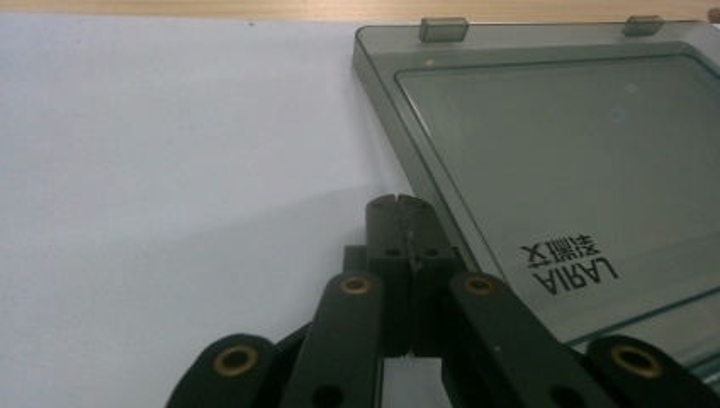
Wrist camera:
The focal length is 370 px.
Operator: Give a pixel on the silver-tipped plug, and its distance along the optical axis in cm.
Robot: I can't answer that: there isn't a silver-tipped plug in the photo.
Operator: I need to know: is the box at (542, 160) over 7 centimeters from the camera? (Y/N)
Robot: Y
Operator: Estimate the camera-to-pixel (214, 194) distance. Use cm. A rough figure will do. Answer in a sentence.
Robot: I'd estimate 11 centimeters.
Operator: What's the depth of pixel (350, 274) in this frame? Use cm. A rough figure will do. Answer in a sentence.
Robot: The depth is 8 centimeters.
